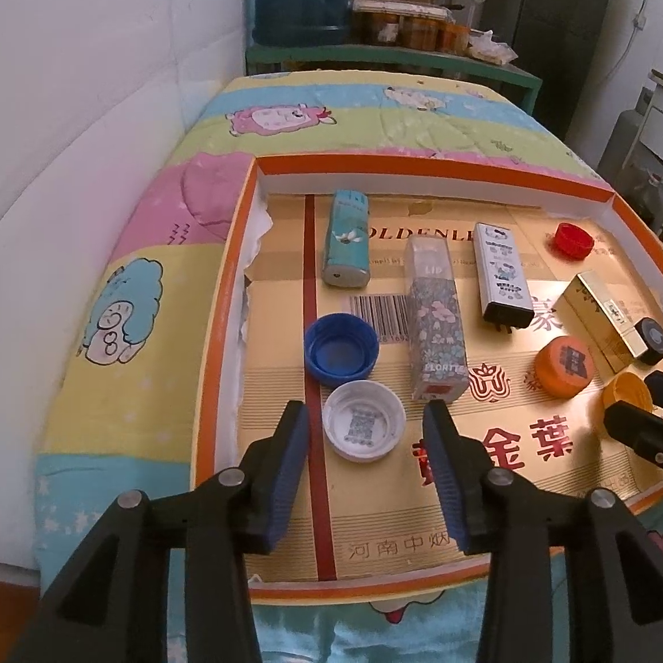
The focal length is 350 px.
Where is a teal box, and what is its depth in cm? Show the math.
Location: (347, 245)
Edge pixels: (326, 239), (369, 239)
Size in the image = 369 − 326 = 43 px
True size ≈ 2.3 cm
Depth = focal length × true size ÷ size in the image = 350 × 2.3 ÷ 43 = 18.7 cm
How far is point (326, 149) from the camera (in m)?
0.284
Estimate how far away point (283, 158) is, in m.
0.205
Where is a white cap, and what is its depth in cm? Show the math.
Location: (364, 429)
Edge pixels: (323, 429), (405, 413)
Size in the image = √((405 − 323)² + (429 − 413)²) = 84 px
True size ≈ 3.1 cm
Depth = focal length × true size ÷ size in the image = 350 × 3.1 ÷ 84 = 12.9 cm
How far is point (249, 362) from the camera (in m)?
0.146
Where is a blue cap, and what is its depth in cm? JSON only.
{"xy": [340, 357], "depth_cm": 14.5}
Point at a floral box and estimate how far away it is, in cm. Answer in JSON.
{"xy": [435, 331], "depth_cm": 14.1}
